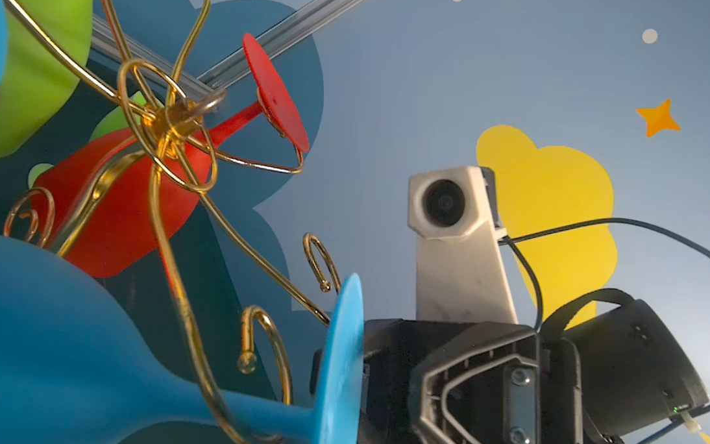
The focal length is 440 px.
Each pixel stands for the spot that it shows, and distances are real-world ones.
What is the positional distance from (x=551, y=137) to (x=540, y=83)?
8.8 cm

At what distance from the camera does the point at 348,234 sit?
84.6 centimetres

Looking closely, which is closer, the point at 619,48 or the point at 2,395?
the point at 2,395

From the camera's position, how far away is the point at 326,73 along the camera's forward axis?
2.815 ft

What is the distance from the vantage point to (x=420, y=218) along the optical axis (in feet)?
0.706

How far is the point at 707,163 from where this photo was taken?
743 millimetres

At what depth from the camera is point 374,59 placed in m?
0.840

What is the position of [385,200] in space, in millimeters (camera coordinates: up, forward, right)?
(33, 834, 51)

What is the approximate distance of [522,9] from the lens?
793 millimetres

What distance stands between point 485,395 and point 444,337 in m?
0.030

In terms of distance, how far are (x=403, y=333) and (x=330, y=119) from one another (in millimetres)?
693

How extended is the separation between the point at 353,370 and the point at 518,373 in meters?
0.086

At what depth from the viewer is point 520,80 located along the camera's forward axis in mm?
792

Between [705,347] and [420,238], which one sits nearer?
[420,238]

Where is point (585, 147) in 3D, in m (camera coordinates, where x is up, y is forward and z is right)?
(0.111, 0.773, 0.371)

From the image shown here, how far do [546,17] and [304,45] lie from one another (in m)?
0.426

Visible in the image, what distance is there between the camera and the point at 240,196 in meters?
0.891

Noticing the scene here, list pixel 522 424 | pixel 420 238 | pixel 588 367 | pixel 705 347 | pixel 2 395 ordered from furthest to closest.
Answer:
1. pixel 705 347
2. pixel 588 367
3. pixel 420 238
4. pixel 522 424
5. pixel 2 395

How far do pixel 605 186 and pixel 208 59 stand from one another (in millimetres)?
745

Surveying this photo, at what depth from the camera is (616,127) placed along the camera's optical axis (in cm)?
76.5

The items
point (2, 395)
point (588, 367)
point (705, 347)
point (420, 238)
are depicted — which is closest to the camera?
point (2, 395)

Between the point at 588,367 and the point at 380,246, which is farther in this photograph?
the point at 380,246

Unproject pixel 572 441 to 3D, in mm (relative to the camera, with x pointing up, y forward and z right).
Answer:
(-82, 185, 86)
